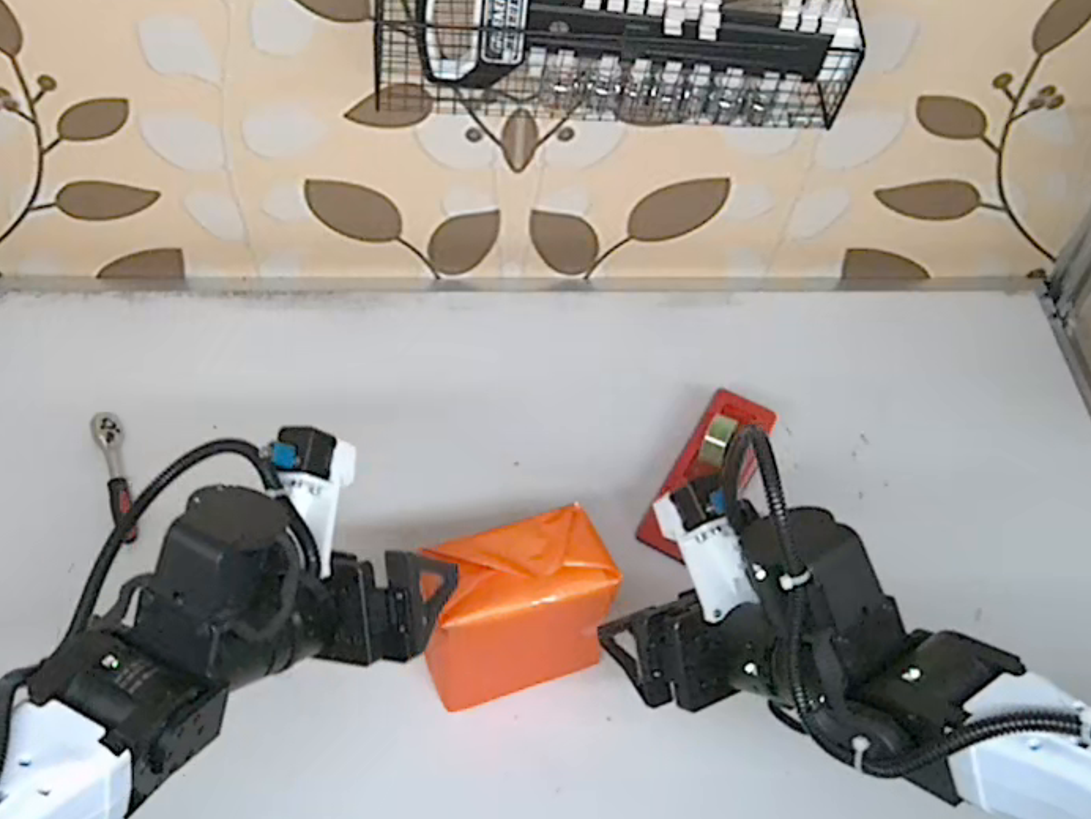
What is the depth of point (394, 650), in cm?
71.4
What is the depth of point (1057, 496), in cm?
106.7
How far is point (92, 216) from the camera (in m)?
1.209
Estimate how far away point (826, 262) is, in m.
1.229
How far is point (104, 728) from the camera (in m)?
0.563
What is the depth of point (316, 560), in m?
0.695
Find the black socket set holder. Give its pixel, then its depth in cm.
(478, 11), 85.2 cm
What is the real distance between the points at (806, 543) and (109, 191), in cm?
80.8
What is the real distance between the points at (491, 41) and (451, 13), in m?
0.038
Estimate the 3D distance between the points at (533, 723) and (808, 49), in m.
0.555
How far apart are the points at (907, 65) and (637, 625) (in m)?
0.614
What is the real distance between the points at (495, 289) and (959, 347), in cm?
48.1
